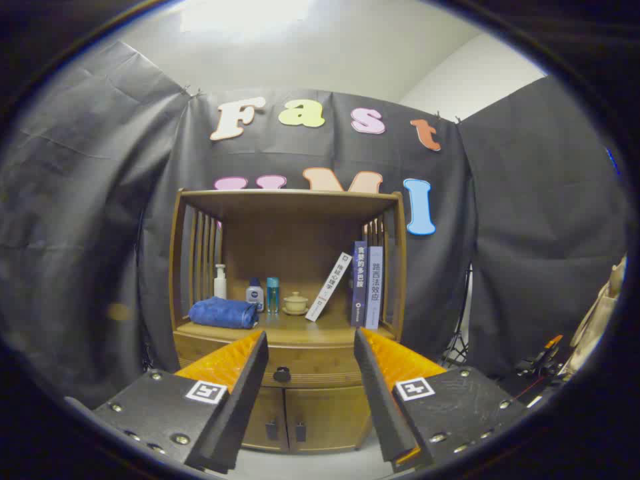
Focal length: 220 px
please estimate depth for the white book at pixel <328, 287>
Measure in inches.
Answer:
24.8
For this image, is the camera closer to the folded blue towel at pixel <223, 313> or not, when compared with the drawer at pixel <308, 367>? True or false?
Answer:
False
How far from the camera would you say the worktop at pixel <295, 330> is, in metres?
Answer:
0.531
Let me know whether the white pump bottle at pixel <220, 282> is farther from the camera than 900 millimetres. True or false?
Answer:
False
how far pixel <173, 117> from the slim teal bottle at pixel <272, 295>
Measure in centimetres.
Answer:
113.1
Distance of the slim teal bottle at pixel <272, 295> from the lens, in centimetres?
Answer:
69.6
